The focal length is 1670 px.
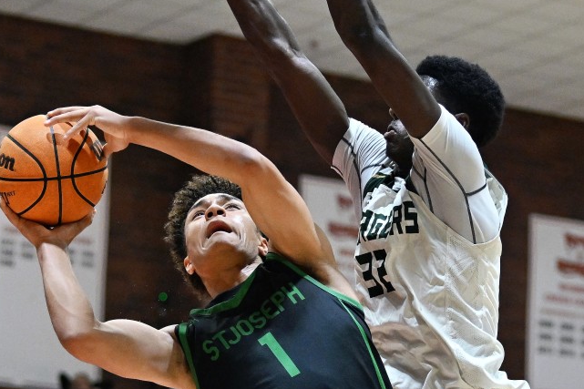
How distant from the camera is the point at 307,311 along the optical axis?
457cm

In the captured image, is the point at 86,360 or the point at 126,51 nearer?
the point at 86,360

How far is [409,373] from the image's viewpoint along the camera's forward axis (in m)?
5.09

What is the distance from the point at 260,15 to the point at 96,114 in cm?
67

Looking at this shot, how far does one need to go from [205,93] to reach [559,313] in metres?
5.24

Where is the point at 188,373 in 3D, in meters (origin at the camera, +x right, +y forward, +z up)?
(-0.29, 4.68, -0.50)

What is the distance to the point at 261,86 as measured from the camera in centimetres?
1844

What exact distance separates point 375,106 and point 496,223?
14808 millimetres

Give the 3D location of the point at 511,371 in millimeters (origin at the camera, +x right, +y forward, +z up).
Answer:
(2611, 19754, -2104)

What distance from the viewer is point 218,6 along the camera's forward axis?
57.7 feet

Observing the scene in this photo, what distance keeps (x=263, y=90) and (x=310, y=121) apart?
13.1m

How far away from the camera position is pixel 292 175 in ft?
63.0

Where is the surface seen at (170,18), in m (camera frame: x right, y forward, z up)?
(-1.32, 18.19, 1.92)

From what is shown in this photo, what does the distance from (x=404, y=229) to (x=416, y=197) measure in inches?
4.5

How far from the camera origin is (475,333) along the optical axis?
16.6 ft

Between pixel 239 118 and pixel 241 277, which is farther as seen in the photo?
pixel 239 118

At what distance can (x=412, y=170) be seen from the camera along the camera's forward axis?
5.18 m

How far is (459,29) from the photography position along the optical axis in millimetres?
17742

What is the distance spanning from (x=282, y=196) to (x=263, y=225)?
0.36 ft

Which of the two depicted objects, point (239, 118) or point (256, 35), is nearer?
point (256, 35)

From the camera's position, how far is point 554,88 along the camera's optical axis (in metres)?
19.6
